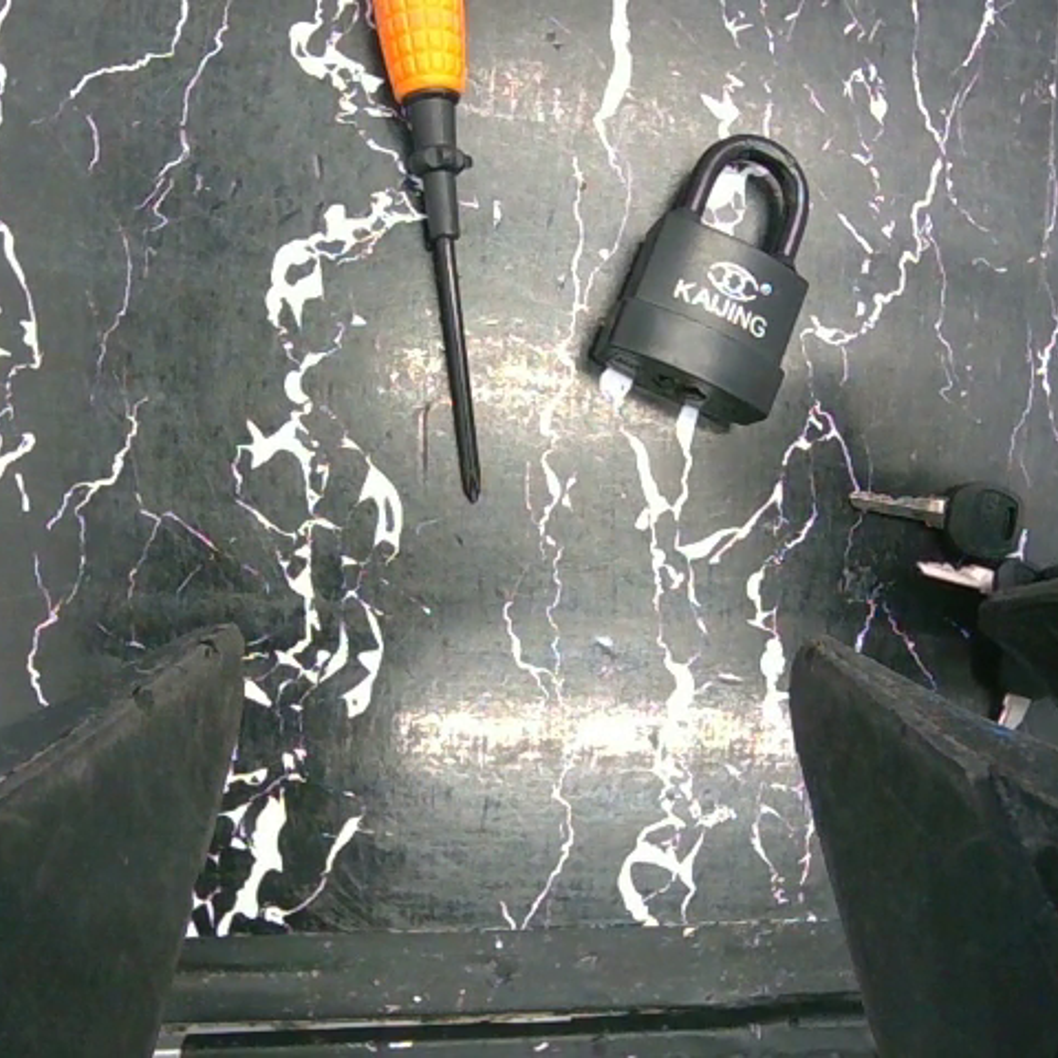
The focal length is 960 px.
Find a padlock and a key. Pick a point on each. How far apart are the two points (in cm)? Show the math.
Padlock: at (704, 320), depth ≈ 28.7 cm
Key: at (968, 512), depth ≈ 32.8 cm
Gap across the image ≈ 11.4 cm
Depth gap = 32.8 − 28.7 = 4.1 cm
Straight-line distance = √(gap across the image² + depth gap²) = √(11.4² + 4.1²) = 12.1 cm
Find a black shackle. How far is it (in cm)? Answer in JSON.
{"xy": [741, 148], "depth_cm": 30.5}
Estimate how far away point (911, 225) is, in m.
0.327
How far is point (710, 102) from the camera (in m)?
0.314
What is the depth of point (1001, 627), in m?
0.315
